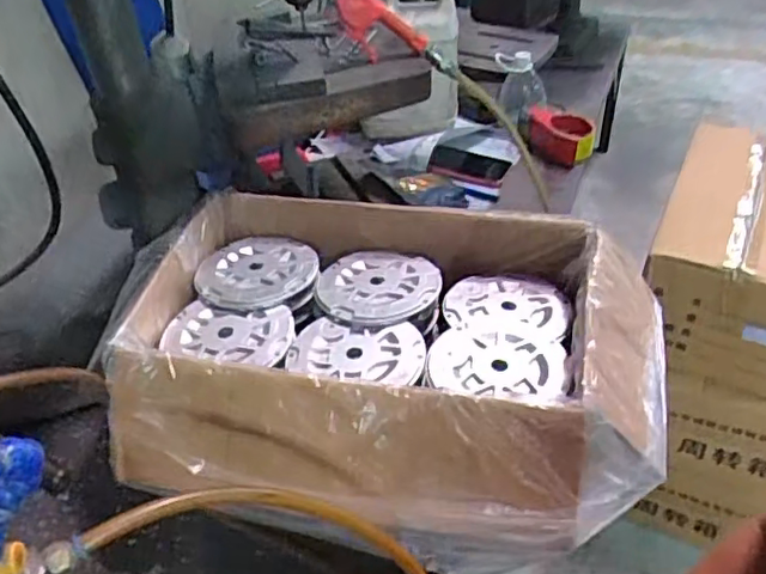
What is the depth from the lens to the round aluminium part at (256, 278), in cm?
81.7
